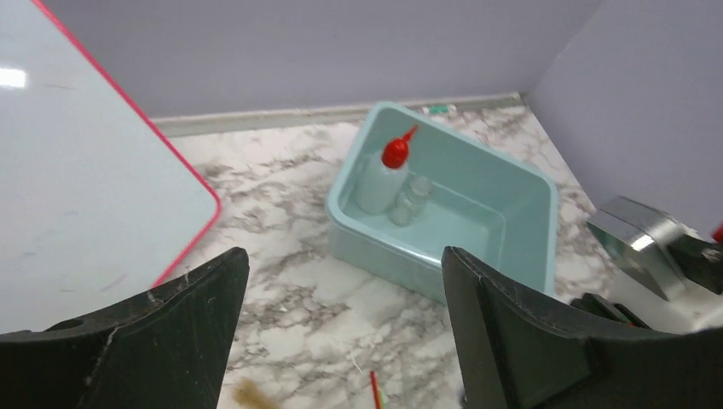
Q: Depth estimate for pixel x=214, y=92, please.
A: 57.6 centimetres
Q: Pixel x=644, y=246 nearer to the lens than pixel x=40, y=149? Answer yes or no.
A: Yes
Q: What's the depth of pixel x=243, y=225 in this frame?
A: 53.1 centimetres
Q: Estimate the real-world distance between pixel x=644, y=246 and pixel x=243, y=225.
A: 47.4 centimetres
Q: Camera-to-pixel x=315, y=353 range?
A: 47.3 centimetres
